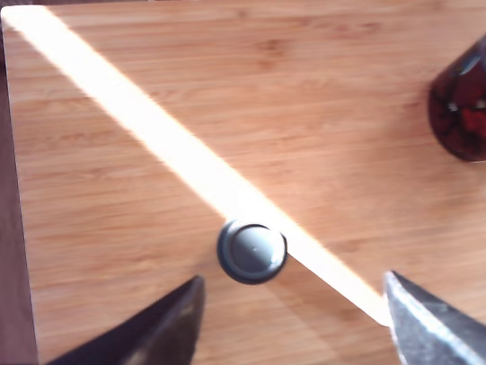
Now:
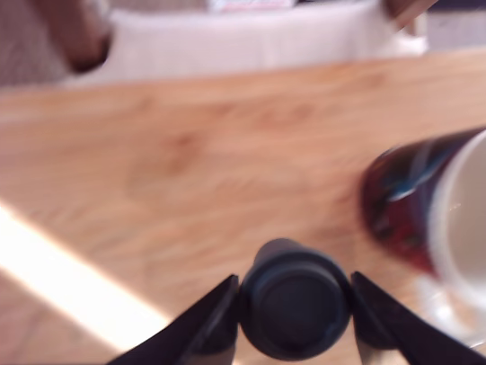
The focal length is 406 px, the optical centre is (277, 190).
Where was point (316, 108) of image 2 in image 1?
[384, 24]
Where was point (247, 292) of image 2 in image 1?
moved
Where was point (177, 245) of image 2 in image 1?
[266, 131]
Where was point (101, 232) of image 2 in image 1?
[205, 113]
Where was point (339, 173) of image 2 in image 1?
[407, 81]
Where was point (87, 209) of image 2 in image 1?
[195, 93]
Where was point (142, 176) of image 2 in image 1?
[239, 70]
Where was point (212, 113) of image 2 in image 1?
[296, 24]
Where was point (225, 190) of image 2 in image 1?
[306, 87]
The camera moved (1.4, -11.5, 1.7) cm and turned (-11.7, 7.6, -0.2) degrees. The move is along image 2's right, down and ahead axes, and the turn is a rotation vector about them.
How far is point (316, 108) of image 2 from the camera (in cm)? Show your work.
In image 1: (384, 24)
Lens distortion: small
With the camera's turn undone = (384, 24) rotated by (11.7, -7.6, 0.2) degrees = (337, -76)
Disparity in y = -76 - 108 = -184 px
Pixels from centre = -76 - 190 = -266 px
Depth = (focal length · move down - pixels from centre · move ahead) / disparity = (406 · (-11.5) - (-266) · 1.7) / (-184) = (-4669 - (-452.2)) / (-184) = -4216.8 / (-184) = 22.9 cm
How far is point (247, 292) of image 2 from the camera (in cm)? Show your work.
In image 1: it moved, so can't triangulate
Estimated depth ≈ 12.1 cm
